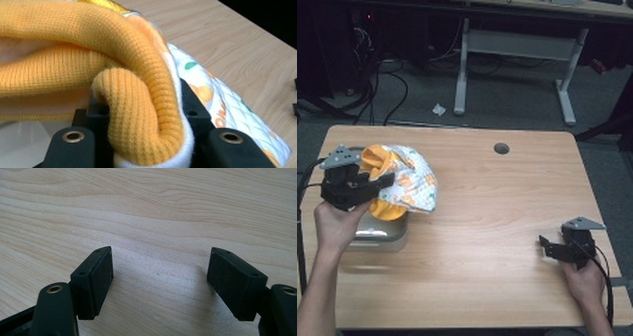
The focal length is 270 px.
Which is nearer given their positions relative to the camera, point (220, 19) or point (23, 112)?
point (23, 112)

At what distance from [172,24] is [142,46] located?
0.470 metres

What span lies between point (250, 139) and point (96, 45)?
0.055 m

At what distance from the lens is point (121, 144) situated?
2.78 inches

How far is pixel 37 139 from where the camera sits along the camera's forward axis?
0.959 feet

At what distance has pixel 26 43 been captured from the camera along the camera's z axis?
93mm

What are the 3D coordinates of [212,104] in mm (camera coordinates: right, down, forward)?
(30, 10, 134)

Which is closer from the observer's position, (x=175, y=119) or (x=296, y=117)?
(x=175, y=119)

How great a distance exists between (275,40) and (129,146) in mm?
598

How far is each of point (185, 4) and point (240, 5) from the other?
1.792 ft

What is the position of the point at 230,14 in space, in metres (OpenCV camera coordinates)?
(0.183, -0.159, 0.628)

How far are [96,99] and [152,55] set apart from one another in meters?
0.023

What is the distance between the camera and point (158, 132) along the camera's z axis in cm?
7.3

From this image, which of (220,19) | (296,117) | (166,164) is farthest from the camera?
(220,19)

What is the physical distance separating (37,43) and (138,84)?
4.4 cm

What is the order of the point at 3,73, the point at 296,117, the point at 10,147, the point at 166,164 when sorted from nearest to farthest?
the point at 166,164, the point at 3,73, the point at 10,147, the point at 296,117

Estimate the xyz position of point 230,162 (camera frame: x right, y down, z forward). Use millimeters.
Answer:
(19, 19, 66)

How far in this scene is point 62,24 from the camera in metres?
0.089

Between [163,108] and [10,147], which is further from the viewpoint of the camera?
[10,147]

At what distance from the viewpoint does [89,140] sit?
70mm

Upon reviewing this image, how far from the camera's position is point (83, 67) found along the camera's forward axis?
0.091 metres

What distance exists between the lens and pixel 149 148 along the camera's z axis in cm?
6.9

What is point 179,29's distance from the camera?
530mm
